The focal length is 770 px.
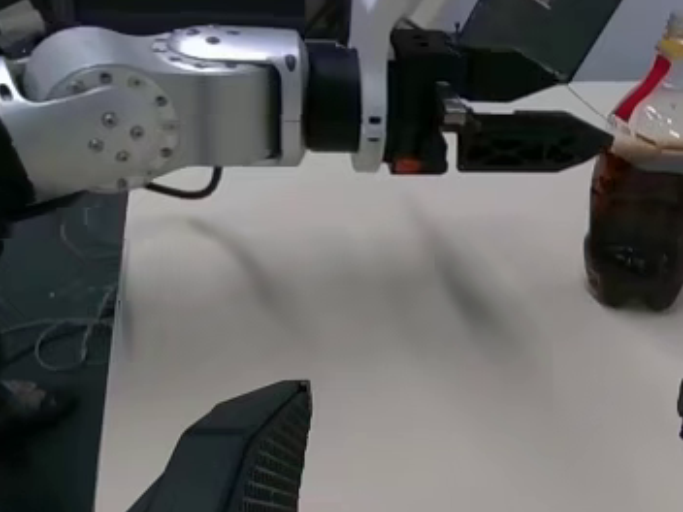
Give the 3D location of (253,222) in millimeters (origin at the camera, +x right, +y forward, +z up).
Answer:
(-51, 466, 19)

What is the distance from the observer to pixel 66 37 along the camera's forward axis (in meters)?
0.335

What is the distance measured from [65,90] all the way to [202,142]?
58mm

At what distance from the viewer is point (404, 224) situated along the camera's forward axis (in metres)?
0.467

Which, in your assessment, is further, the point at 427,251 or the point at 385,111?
the point at 427,251

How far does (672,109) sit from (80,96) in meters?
0.260

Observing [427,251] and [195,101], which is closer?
[195,101]

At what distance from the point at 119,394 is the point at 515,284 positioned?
211 millimetres

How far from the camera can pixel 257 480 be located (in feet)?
0.246

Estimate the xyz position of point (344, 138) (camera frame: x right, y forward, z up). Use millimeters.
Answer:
(2, 359, 53)

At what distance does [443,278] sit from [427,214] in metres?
0.070

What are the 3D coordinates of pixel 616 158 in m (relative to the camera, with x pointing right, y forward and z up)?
(0.131, 0.361, 0.047)

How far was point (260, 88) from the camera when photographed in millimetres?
343

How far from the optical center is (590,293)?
0.410m

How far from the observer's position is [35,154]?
12.98 inches

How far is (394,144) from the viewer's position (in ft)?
1.176

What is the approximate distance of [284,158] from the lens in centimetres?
36.3

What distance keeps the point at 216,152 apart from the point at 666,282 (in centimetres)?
23.2

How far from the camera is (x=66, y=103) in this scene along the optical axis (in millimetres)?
323

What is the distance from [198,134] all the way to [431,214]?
0.589ft
